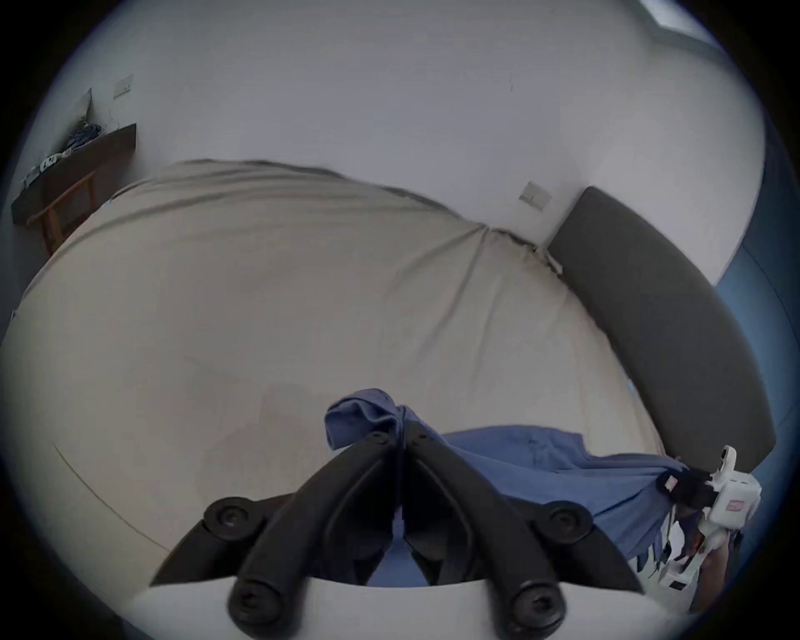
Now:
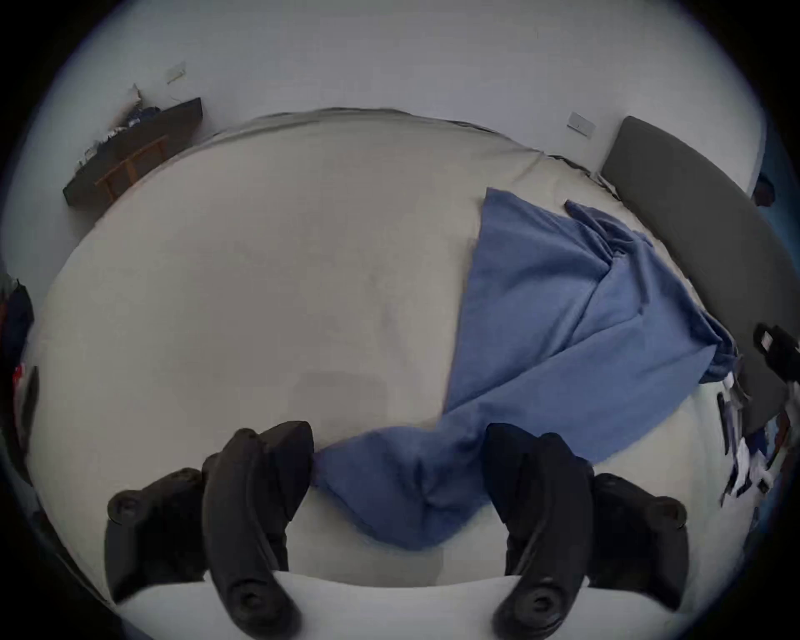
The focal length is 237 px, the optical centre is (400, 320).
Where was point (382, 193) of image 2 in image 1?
[220, 456]
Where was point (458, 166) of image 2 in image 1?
[339, 347]
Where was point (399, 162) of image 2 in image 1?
[257, 355]
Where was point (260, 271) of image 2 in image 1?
out of view
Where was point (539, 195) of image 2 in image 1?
[444, 376]
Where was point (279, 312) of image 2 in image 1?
out of view
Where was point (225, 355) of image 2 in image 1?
out of view
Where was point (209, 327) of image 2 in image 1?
out of view
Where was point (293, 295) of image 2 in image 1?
out of view
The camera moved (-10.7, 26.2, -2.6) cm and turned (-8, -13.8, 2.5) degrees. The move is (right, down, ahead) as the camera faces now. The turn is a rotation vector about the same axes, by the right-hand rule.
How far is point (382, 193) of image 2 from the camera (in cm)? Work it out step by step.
Same point in image 1: (220, 456)
Lens distortion: too large to triangulate
Depth by eye ≈ 24.7 cm
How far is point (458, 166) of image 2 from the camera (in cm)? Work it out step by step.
Same point in image 1: (339, 347)
Lens distortion: too large to triangulate
Depth by eye ≈ 35.0 cm
